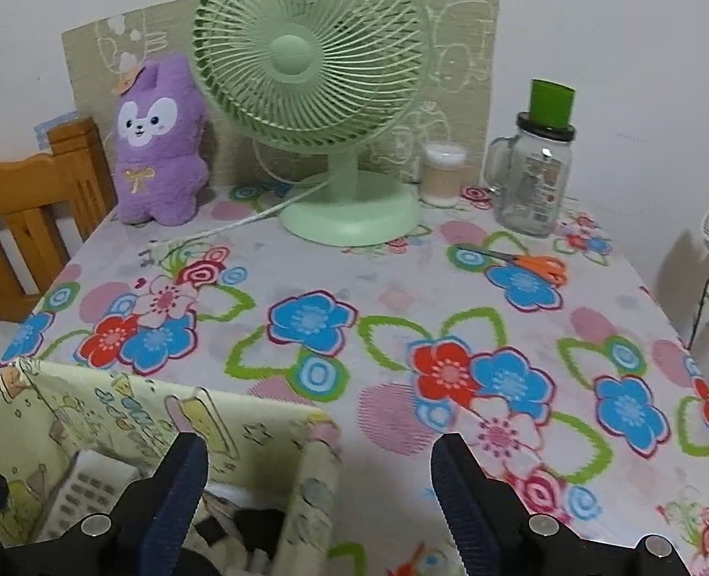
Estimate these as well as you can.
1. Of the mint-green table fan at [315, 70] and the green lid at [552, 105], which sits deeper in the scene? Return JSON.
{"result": "green lid"}
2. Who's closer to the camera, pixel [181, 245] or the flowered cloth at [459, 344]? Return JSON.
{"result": "flowered cloth at [459, 344]"}
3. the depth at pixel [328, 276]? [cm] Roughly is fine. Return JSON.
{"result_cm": 41}
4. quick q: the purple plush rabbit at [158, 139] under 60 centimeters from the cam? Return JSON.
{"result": true}
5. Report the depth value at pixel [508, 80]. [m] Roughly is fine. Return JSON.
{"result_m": 0.51}
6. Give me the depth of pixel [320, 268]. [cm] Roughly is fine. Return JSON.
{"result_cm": 42}
